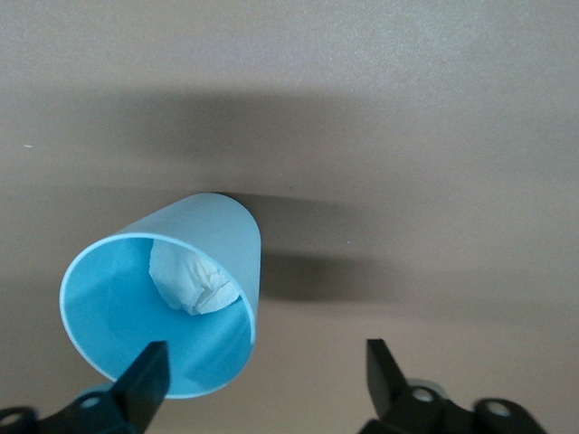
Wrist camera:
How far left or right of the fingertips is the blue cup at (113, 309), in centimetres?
7.3 cm left.

